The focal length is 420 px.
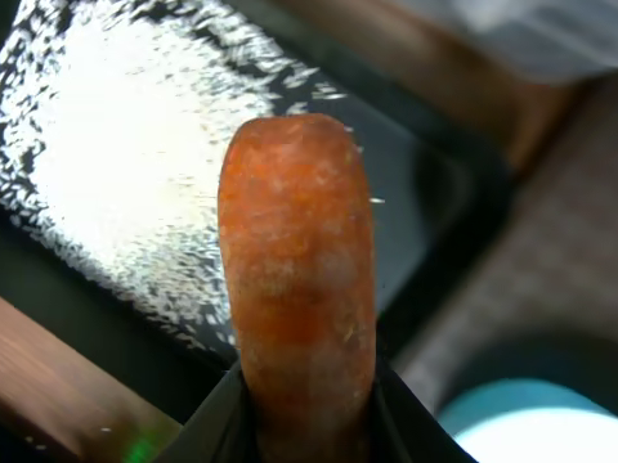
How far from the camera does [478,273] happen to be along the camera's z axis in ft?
0.682

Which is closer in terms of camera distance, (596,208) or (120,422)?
(596,208)

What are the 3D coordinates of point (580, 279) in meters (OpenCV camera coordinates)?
(0.131, 0.023, 0.201)

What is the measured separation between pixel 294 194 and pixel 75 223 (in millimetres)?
215

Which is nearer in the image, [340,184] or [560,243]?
[340,184]

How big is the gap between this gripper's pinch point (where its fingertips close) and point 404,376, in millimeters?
145

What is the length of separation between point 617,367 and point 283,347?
21.2 centimetres

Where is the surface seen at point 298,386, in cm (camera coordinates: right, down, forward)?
(-0.2, 2.7, 7.2)

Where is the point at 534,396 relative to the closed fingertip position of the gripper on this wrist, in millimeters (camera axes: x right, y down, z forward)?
(103, 40, 91)

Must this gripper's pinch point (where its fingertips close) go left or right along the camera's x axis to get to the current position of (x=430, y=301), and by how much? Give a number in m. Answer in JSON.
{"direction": "right", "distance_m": 0.064}

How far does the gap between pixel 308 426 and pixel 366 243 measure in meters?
0.034

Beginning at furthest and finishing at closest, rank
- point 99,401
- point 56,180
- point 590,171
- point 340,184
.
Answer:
point 99,401 → point 56,180 → point 590,171 → point 340,184

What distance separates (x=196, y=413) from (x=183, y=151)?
174 mm

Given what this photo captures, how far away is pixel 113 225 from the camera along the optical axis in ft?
0.764

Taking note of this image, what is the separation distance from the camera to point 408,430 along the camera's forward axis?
0.202ft

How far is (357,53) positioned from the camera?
7.87 inches

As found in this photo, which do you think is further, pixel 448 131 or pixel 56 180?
pixel 56 180

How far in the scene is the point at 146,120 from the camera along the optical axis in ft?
0.719

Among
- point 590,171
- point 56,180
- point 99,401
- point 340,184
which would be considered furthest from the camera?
point 99,401

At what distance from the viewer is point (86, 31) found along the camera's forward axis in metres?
0.216

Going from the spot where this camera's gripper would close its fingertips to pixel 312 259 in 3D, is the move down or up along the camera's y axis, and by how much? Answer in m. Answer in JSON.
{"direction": "up", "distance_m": 0.030}

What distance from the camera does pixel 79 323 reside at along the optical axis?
0.735 ft

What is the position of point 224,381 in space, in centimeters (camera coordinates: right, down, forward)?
(-1.6, 2.9, 7.9)

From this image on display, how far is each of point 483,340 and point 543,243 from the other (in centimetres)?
5.7

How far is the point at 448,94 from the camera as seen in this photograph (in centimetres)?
19.7

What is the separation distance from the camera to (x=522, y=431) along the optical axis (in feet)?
0.566
